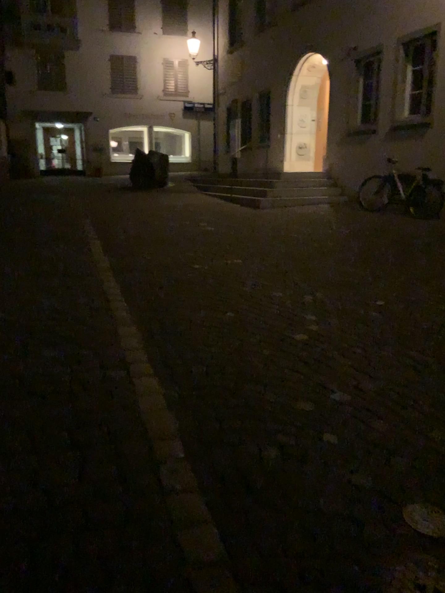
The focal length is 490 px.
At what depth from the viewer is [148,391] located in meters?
2.71

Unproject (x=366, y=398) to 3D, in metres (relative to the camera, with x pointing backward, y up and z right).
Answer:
(-2.69, -0.59, 0.79)

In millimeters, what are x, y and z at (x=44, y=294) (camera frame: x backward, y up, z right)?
(-4309, -37, -1548)

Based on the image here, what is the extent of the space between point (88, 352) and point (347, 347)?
1.73m

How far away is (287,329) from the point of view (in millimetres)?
3660

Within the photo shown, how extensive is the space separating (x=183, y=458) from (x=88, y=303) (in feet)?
7.45

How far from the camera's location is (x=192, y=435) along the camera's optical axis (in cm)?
236

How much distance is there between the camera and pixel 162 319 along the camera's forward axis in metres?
3.86

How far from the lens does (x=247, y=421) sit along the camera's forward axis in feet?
8.09

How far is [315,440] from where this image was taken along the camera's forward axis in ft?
7.60

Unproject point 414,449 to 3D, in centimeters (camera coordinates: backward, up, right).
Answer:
(-224, -72, 88)

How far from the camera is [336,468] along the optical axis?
212cm

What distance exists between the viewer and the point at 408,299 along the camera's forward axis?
4383 mm

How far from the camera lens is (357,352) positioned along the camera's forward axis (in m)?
3.29

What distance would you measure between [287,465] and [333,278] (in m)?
3.10
